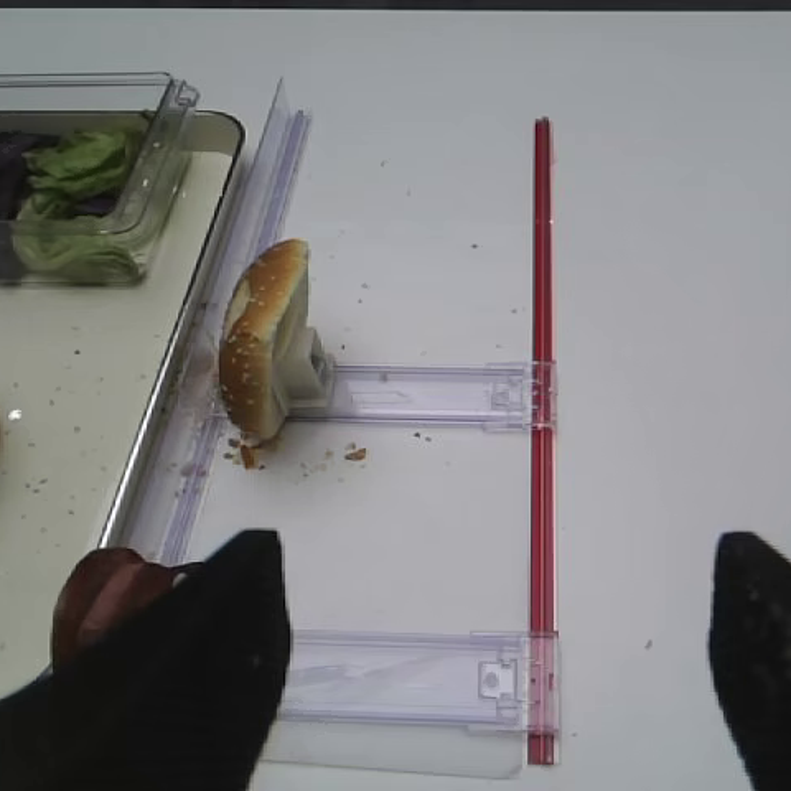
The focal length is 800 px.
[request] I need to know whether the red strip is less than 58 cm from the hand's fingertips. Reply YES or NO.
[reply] YES
